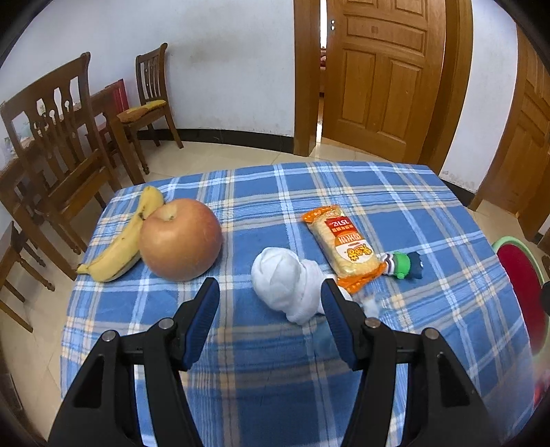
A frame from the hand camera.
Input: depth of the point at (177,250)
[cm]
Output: 14.3 centimetres
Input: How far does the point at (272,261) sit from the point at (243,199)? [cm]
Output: 13.3 centimetres
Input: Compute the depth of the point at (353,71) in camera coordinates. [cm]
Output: 105.8 centimetres
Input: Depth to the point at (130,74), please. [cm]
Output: 116.5 centimetres
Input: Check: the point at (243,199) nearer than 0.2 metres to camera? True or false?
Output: false
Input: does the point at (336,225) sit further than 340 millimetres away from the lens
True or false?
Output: false
